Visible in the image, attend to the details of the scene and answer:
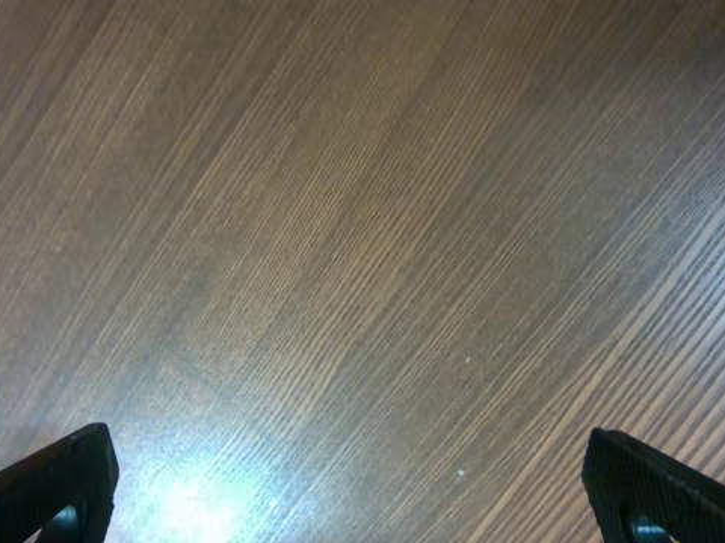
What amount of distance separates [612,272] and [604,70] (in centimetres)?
11.2

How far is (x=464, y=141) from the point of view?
28.2 centimetres

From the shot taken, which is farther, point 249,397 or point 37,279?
point 37,279

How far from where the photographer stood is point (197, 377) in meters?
0.32

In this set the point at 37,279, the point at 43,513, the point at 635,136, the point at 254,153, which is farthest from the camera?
the point at 37,279

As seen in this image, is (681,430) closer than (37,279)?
Yes

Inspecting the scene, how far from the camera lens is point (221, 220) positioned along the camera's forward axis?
31.1 centimetres

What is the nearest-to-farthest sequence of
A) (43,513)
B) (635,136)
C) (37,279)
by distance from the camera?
(43,513), (635,136), (37,279)

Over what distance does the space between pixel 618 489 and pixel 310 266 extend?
0.23 metres

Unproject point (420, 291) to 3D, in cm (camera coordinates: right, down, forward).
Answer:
(3.4, 1.2, 28.9)

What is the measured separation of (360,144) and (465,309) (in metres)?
0.12

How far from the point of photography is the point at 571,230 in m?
0.27

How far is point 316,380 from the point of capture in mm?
302

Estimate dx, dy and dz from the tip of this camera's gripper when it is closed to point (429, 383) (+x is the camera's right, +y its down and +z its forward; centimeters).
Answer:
(4.0, 3.2, 19.5)

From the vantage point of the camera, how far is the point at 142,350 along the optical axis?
1.060ft

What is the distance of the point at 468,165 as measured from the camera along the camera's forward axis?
0.28 metres

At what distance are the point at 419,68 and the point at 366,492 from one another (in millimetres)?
256

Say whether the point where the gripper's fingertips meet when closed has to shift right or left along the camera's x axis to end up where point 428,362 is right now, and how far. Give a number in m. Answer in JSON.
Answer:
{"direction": "right", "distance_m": 0.039}

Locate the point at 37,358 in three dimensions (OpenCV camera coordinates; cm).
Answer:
(-22.7, 6.0, 33.8)

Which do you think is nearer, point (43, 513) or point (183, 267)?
point (43, 513)

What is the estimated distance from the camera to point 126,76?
0.32 m

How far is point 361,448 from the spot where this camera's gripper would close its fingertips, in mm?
216

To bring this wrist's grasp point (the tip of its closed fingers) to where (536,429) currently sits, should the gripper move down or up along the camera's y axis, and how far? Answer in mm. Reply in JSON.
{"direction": "down", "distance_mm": 56}

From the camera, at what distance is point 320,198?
299mm

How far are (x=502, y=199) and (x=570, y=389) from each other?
4.50 inches

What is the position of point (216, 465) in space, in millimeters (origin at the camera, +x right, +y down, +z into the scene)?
(-94, 125, 316)
